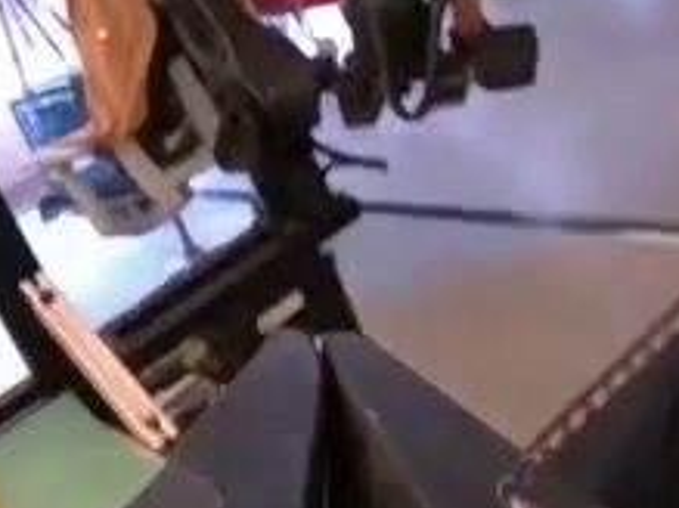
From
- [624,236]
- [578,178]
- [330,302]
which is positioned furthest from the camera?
[578,178]

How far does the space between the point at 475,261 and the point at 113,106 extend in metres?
1.10

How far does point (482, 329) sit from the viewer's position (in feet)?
8.17

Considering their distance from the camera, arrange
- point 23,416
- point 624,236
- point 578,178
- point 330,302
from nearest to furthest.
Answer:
1. point 23,416
2. point 330,302
3. point 624,236
4. point 578,178

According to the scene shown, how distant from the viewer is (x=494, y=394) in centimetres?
220.8

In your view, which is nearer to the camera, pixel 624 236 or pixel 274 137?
pixel 274 137

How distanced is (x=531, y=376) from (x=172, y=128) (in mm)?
1079

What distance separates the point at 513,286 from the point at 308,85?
6.234 ft

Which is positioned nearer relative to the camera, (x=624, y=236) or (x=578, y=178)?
(x=624, y=236)

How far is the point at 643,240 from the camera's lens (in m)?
2.62

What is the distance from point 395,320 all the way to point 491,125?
1.29 metres

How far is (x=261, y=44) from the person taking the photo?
788mm

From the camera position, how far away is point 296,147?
31.91 inches

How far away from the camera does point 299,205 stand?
824mm

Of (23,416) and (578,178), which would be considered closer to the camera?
(23,416)

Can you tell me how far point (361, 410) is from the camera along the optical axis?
8.7 cm

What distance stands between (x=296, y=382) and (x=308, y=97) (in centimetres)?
71.9

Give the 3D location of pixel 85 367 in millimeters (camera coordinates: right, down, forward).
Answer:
(-172, 76, 666)

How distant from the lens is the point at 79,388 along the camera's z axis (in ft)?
2.31

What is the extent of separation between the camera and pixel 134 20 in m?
2.34

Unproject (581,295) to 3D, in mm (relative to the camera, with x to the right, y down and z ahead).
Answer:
(561, 96, 2466)

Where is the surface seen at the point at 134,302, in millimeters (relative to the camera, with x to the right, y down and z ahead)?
(-168, 39, 807)

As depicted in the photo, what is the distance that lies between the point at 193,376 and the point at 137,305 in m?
0.08
